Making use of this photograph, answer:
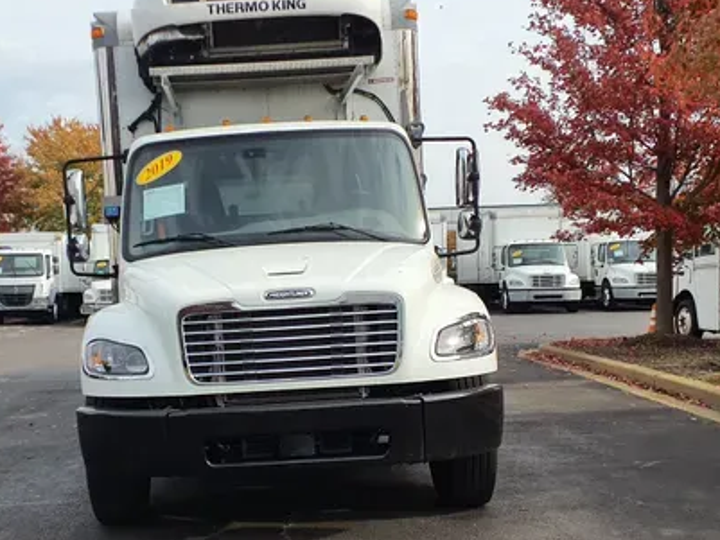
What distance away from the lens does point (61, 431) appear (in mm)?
9554

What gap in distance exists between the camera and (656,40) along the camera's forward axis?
558 inches

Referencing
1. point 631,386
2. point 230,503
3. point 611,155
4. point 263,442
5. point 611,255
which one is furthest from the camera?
point 611,255

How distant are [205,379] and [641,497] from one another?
285cm

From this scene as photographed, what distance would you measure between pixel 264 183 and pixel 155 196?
71 centimetres

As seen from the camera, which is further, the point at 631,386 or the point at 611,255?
the point at 611,255

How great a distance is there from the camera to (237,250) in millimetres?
6047

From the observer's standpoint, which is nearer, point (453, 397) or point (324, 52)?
point (453, 397)

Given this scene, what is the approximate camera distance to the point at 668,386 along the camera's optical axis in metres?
11.4

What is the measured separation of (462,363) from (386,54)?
11.2ft

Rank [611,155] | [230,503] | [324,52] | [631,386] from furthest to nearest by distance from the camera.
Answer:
1. [611,155]
2. [631,386]
3. [324,52]
4. [230,503]

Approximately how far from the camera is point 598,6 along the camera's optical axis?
14.4 m

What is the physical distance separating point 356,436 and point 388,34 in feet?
12.7

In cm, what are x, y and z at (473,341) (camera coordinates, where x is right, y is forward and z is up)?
(60, 557, -38)

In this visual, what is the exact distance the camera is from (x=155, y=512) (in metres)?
6.12

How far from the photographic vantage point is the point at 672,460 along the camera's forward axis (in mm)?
7555

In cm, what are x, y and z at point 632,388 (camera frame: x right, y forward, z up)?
(306, 1189, -134)

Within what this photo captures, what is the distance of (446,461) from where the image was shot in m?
5.90

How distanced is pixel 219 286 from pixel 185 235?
0.99m

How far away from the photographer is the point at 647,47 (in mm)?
13704

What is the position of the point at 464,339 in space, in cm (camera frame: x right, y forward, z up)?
(55, 554, -37)

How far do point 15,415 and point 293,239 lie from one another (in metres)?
5.95

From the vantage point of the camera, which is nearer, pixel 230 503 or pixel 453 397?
pixel 453 397
